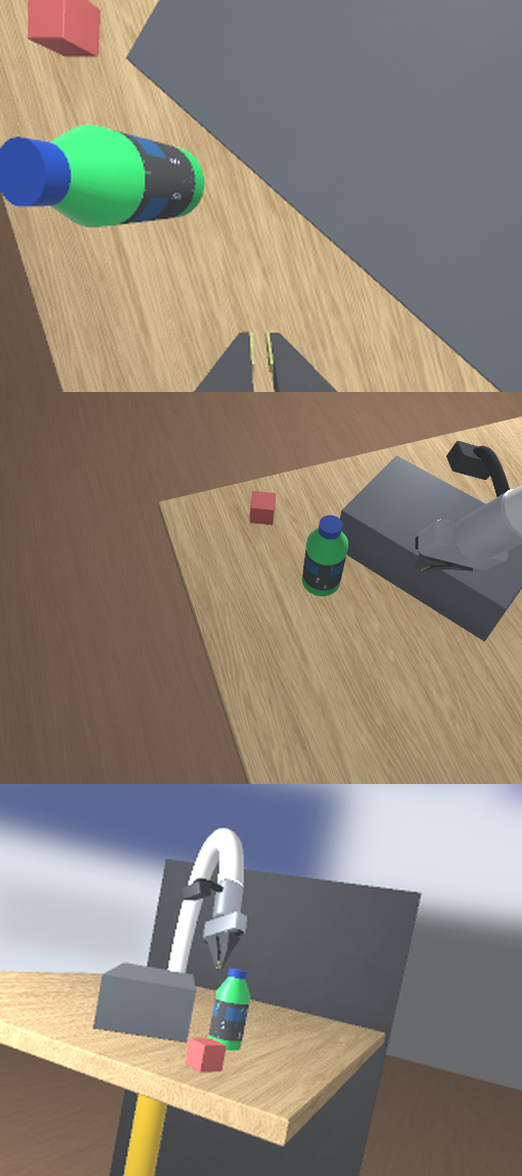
What depth would a depth sensor at the camera report for the cube at (x=63, y=22), in millimeters? Answer: 245 millimetres
Relative to the camera, is the surface at (x=249, y=269) farther off than the bottle at (x=100, y=176)? Return a boolean. Answer: True
Looking at this photo, would you say the surface at (x=25, y=87) is nearer to the camera than the box at (x=451, y=124)? Return a boolean. Answer: False
Please report the distance between the lens and the surface at (x=417, y=275). [millimeters] Answer: 135 millimetres
Need the closer of the surface at (x=22, y=193) and the surface at (x=7, y=122) to the camera. Answer: The surface at (x=22, y=193)
Tell me the distance from the viewpoint to the surface at (x=74, y=369). [millimeters] Answer: 290 millimetres
Depth to the surface at (x=203, y=253), please. [millimeters] Answer: 253 millimetres
In the actual world, the surface at (x=417, y=275) is how far from the box at (x=451, y=124), in millimeters? Answer: 60 millimetres
